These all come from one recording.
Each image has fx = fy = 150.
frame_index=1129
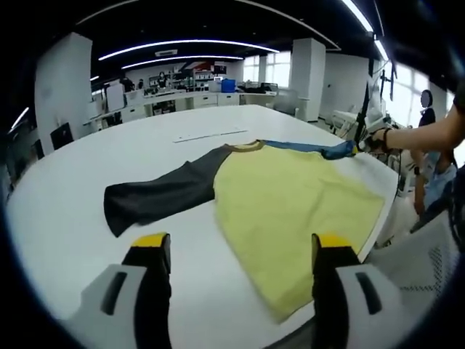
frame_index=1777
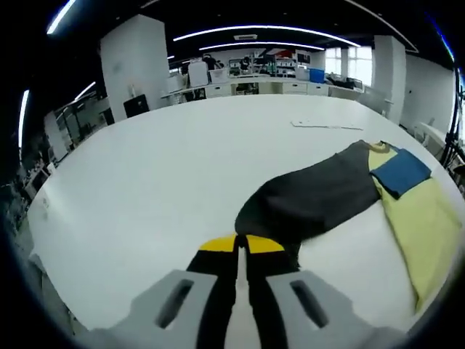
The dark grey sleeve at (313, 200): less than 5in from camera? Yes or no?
no
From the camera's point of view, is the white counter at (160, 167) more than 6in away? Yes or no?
yes
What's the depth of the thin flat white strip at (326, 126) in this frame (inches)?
roughly 17in
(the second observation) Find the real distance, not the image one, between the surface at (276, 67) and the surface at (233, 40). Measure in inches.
roughly 86in
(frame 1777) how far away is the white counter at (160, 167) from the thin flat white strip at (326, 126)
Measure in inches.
roughly 20in
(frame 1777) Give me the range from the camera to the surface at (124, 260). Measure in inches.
roughly 6in
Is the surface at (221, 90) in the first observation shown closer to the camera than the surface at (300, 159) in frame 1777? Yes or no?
no
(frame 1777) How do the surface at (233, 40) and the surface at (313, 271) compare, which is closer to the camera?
the surface at (313, 271)
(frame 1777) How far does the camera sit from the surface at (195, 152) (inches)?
roughly 14in
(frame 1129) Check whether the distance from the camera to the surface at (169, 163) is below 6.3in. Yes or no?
no
